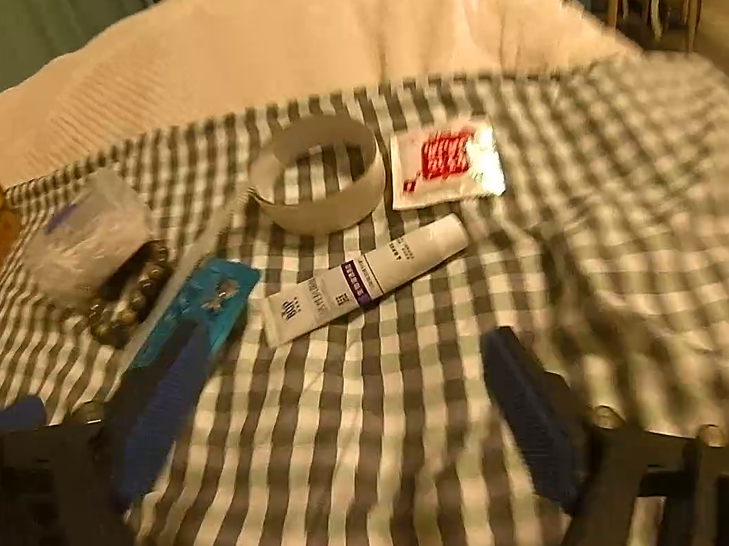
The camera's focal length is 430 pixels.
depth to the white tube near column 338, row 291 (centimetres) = 21.0
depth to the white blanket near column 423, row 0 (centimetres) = 38.6
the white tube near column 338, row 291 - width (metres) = 0.023
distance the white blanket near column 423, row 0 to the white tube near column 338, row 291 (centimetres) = 31.8
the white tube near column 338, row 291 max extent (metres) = 0.113
